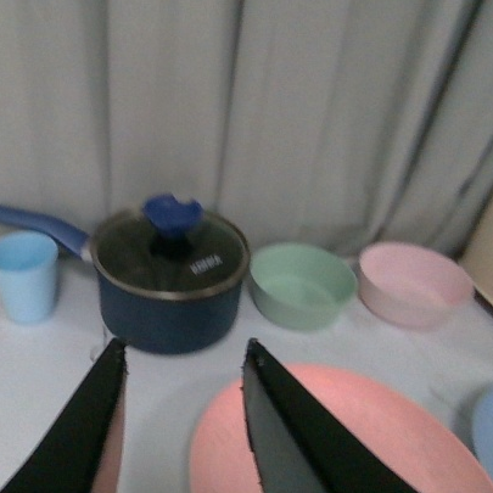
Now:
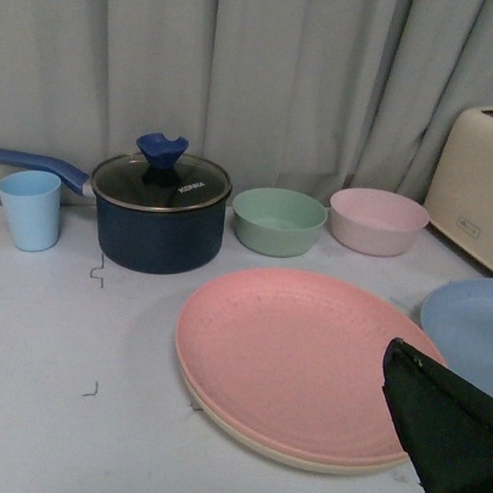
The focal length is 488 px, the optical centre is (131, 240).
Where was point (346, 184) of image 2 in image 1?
[376, 237]
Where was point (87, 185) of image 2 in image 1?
[85, 250]
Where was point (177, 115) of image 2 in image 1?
[188, 168]
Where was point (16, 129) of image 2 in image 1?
[6, 184]
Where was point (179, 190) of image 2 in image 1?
[191, 267]
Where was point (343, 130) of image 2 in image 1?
[377, 183]
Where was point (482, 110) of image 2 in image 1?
out of view
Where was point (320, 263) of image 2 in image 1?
[349, 339]
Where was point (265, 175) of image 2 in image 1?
[286, 229]
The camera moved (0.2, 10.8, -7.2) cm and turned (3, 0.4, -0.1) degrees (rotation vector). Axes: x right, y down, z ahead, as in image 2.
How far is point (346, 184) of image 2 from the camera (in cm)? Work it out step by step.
Match in image 1: (376, 237)
Lens distortion: small
Without the rotation = (376, 237) rotated by (-3, -0.4, 0.1) degrees = (372, 263)
Shift in y = 263 - 184 = 79 px
Pixels from centre = 263 - 240 = 23 px
Depth = (focal length · move down - pixels from centre · move ahead) / shift = (488 · 10.8 - 23 · (-7.2)) / 79 = (5270.4 - (-165.6)) / 79 = 5436 / 79 = 68.8 cm
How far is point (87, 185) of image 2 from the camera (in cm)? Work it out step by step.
Match in image 1: (85, 250)
Lens distortion: small
Without the rotation = (85, 250) rotated by (-3, -0.4, 0.1) degrees = (81, 276)
Shift in y = 276 - 185 = 91 px
Pixels from centre = 276 - 240 = 36 px
Depth = (focal length · move down - pixels from centre · move ahead) / shift = (488 · 10.8 - 36 · (-7.2)) / 91 = (5270.4 - (-259.2)) / 91 = 5529.6 / 91 = 60.8 cm
